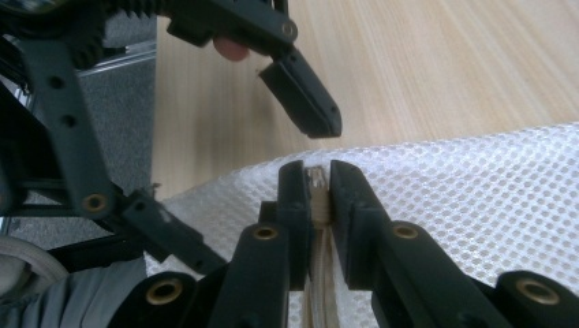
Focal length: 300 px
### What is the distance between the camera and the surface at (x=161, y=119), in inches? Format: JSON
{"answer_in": 7.0}

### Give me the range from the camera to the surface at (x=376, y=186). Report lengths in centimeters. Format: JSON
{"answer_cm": 14.3}

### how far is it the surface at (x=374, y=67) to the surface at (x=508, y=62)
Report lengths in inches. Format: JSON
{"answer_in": 2.7}

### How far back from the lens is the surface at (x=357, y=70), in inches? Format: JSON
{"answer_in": 6.7}

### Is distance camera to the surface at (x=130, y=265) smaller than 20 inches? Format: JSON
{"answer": true}

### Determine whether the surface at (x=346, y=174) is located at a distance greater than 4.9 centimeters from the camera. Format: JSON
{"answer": true}

